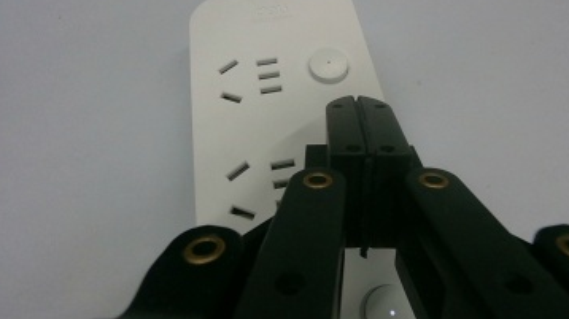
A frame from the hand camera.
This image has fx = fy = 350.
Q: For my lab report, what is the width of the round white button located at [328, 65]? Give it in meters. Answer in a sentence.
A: The round white button located at [328, 65] measures 0.015m across.
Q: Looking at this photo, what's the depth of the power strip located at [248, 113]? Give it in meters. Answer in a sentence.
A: In camera coordinates, the power strip located at [248, 113] has a depth of 0.119m.
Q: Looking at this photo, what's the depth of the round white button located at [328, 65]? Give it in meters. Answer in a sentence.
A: The distance between the camera and the round white button located at [328, 65] comes out to 0.126m.
